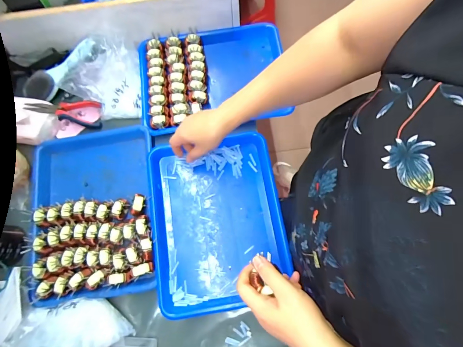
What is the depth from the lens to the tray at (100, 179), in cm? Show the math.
Edge pixels: (92, 132), (92, 297)
Physical size across the line of sight ≈ 33.0 cm
Size in pixels = 297 − 132 = 165 px
Focal length ≈ 270 px
Distance = focal length × physical size / size in pixels = 270 × 33.0 / 165 = 54.0 cm
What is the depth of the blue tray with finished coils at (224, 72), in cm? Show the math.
Edge pixels: (140, 74), (282, 52)
Physical size across the line of sight ≈ 33.7 cm
Size in pixels = √((282 − 140)² + (74 − 52)²) = 144 px
Distance = focal length × physical size / size in pixels = 270 × 33.7 / 144 = 63.2 cm
